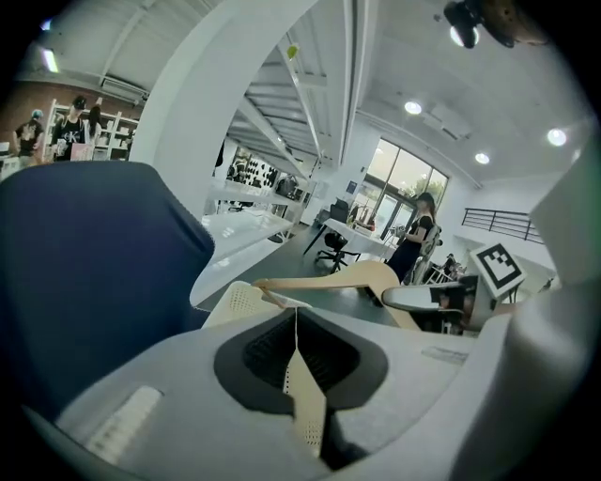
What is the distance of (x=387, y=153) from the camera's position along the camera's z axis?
4.46 metres

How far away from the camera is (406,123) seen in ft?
11.23

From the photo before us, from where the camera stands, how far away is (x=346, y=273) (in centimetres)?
22.4

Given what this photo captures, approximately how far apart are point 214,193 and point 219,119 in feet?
1.10

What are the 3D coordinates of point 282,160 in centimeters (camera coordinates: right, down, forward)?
(-16.9, -83.3, 140.0)

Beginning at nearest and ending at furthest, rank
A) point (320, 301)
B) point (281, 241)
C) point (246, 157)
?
point (320, 301) → point (281, 241) → point (246, 157)

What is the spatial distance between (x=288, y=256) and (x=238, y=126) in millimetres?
1668

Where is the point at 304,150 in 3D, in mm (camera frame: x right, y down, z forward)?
(108, -1392, 2051)

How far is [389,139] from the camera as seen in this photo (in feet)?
13.93

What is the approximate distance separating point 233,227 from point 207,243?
3.525 feet

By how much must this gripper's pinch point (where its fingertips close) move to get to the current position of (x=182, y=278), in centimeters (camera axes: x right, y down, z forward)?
(-27.4, 4.1, 15.7)

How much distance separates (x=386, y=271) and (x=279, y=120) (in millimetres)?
1757

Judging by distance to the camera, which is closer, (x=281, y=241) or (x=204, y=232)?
(x=204, y=232)

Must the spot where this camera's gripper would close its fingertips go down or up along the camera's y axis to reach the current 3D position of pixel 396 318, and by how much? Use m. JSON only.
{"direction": "down", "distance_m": 0.052}

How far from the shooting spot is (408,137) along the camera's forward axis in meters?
3.75

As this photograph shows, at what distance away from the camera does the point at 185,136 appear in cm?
26.7

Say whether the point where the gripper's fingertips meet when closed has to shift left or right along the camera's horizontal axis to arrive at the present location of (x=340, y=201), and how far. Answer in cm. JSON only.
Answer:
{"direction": "right", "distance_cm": 73.1}

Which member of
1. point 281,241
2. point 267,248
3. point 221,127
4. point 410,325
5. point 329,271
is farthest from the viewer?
point 281,241

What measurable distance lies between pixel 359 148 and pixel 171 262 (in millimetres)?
6006

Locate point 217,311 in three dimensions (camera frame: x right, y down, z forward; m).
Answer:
(-0.172, 0.158, 0.260)

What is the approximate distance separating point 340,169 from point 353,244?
4.23 metres

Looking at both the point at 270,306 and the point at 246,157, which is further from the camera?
the point at 246,157

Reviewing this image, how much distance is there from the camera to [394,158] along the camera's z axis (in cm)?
444.6

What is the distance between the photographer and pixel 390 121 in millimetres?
3627

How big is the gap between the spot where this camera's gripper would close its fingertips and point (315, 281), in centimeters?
12.8

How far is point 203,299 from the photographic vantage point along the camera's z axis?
98.5 centimetres

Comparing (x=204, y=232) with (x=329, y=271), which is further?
(x=329, y=271)
